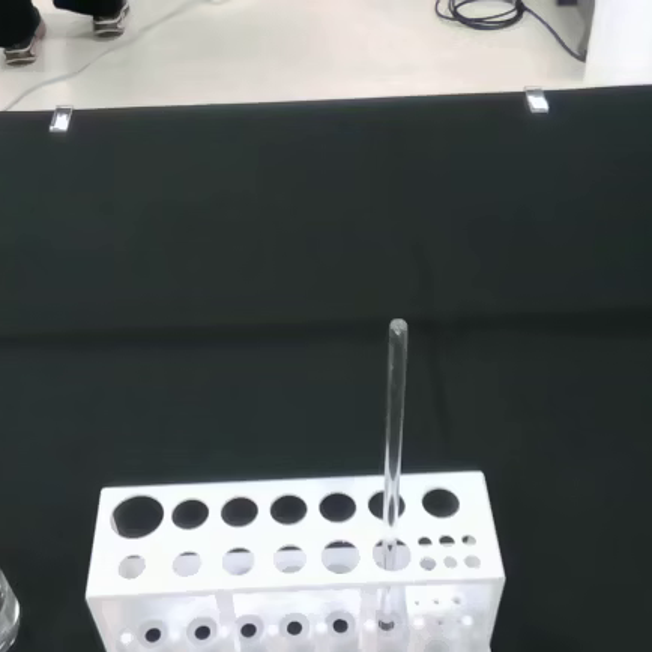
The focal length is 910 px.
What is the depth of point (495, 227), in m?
0.84
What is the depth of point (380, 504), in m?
0.54
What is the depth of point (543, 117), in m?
0.96
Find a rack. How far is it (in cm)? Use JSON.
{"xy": [292, 589], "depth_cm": 50.0}
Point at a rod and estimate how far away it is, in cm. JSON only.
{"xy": [395, 428], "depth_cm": 44.7}
